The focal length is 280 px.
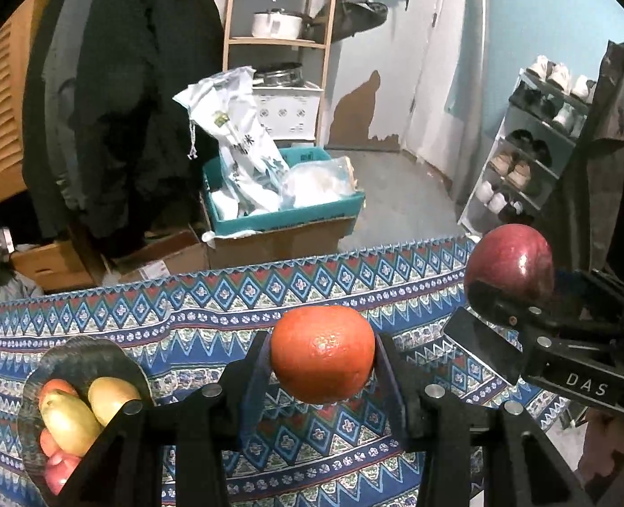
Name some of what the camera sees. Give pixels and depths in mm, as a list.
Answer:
- teal box [287, 215]: 572 mm
- patterned tablecloth [323, 449]: 246 mm
- shoe rack [530, 157]: 827 mm
- apple [509, 258]: 130 mm
- dark bowl [93, 352]: 247 mm

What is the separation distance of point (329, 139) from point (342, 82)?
0.40 meters

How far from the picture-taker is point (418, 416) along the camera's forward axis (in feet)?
0.21

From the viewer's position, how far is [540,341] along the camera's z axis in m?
0.08

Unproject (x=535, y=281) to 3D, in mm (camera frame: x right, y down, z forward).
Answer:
(133, 15, 123)

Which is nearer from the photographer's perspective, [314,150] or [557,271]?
[557,271]

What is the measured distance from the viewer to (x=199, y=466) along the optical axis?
4.4 cm

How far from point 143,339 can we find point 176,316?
66mm

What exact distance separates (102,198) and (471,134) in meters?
1.65

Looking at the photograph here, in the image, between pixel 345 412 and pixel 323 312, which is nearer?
pixel 323 312

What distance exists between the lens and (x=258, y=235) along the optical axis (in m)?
0.57

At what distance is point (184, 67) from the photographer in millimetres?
455

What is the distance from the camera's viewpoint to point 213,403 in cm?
6.7

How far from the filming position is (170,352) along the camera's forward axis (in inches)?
10.86

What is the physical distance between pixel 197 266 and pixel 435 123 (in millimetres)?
1705

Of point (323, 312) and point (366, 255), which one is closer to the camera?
point (323, 312)

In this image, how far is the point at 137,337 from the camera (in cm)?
30.8

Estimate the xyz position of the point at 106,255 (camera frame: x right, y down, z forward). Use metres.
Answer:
(-0.682, -0.004, 0.730)
